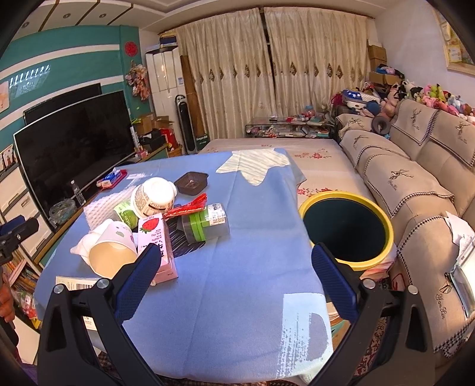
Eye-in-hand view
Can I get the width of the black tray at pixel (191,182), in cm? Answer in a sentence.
The black tray at pixel (191,182) is approximately 8.2 centimetres in width.
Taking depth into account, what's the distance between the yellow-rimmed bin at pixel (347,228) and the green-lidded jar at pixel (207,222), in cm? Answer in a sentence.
The 3D distance between the yellow-rimmed bin at pixel (347,228) and the green-lidded jar at pixel (207,222) comes to 39.6 centimetres.
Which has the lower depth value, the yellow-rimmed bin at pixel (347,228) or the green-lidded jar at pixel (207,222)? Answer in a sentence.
Looking at the yellow-rimmed bin at pixel (347,228) and the green-lidded jar at pixel (207,222), the camera sits closer to the green-lidded jar.
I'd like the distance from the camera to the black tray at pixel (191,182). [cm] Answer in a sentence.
The estimated depth of the black tray at pixel (191,182) from the camera is 44.3 centimetres.
